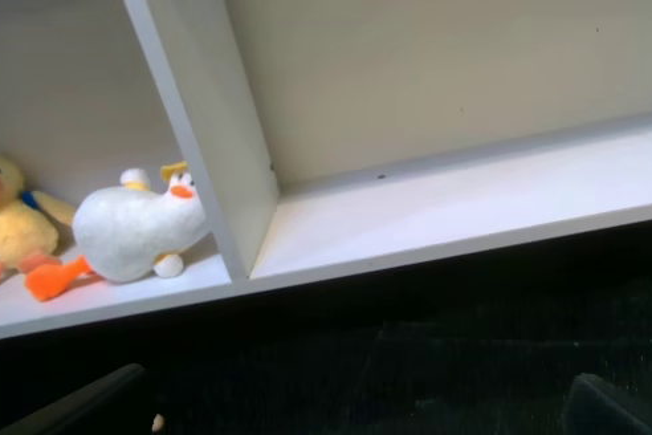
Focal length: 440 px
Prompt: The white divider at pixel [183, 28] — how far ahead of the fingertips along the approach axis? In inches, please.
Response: It's 10 inches.

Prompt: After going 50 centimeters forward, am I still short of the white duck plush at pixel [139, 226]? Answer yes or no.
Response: No.

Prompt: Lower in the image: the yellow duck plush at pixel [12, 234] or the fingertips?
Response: In the image, the fingertips appear lower than the yellow duck plush at pixel [12, 234].

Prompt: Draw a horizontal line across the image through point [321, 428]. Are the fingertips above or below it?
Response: In the image, the fingertips are above point [321, 428].

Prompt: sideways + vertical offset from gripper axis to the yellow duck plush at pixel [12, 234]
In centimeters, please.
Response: Move the gripper 33 centimeters left and 11 centimeters down.

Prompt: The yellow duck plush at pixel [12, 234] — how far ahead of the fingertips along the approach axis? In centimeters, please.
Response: Roughly 28 centimeters ahead of the tips.

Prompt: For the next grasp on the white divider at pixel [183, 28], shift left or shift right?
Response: Left for the white divider at pixel [183, 28].

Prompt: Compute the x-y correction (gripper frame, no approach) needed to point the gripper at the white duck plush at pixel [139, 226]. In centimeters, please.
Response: To center the white duck plush at pixel [139, 226] on the tool axis, the gripper moves 17 centimeters left and 7 centimeters down.

